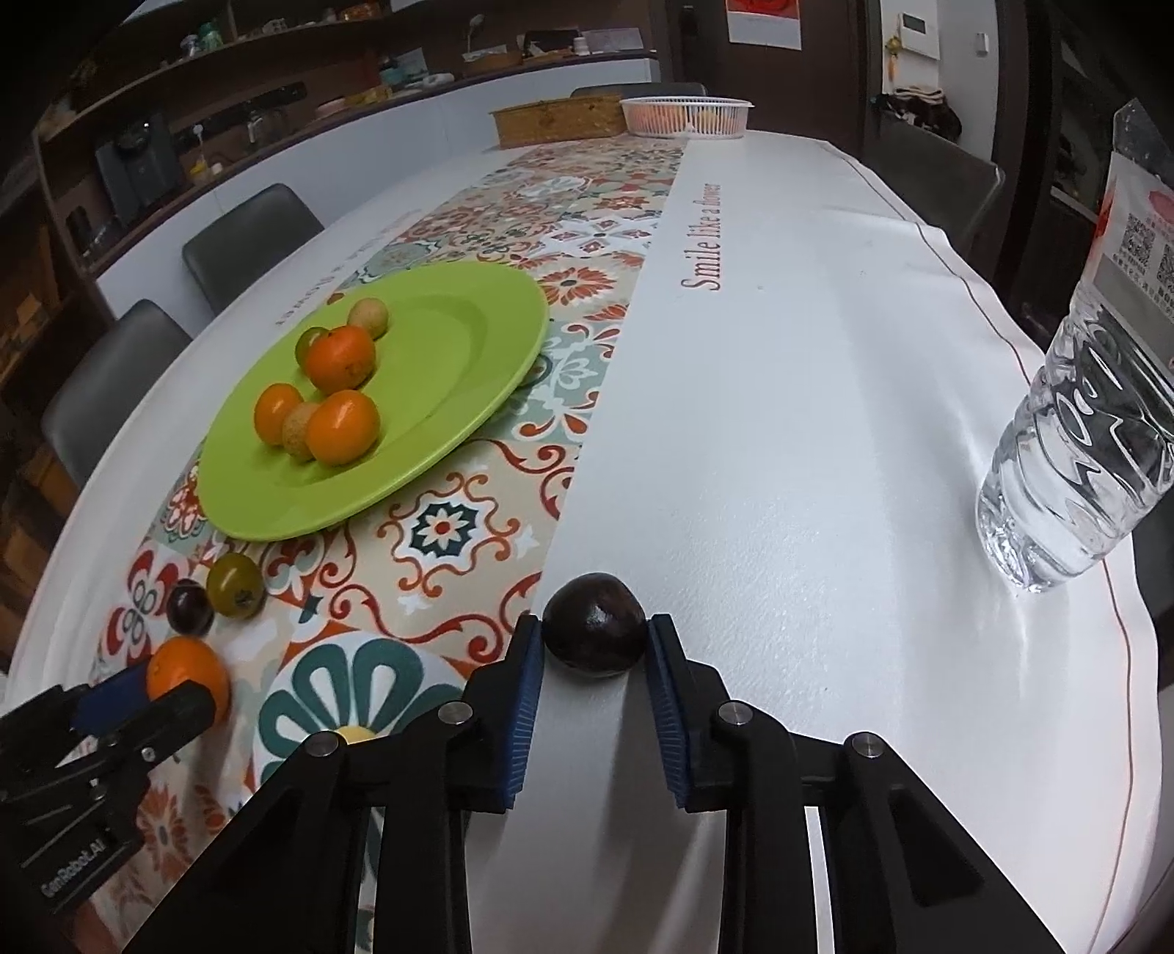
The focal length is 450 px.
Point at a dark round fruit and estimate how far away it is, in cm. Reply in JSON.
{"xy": [594, 623], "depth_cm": 11.0}
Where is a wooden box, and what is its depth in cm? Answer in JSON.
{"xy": [557, 122], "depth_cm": 65.2}
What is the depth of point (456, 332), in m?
0.231
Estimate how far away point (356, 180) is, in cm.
103.2
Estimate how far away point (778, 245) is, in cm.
27.7
